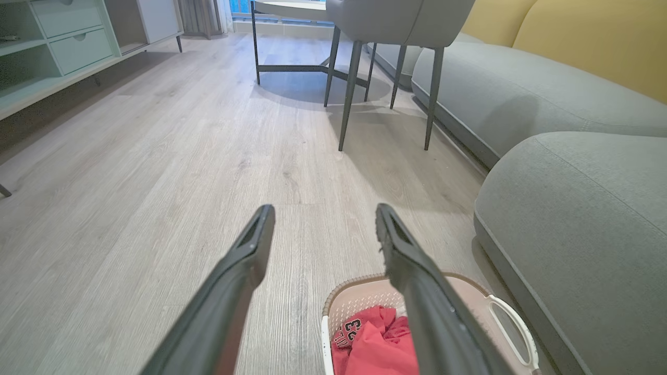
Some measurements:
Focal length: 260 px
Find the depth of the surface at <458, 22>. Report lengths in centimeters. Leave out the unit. 83
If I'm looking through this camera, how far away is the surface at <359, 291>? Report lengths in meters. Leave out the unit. 0.45
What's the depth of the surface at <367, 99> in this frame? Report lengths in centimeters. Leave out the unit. 152
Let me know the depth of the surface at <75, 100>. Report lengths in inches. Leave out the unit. 50
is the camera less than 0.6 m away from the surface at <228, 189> no
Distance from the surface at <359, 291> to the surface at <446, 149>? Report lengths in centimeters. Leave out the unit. 88
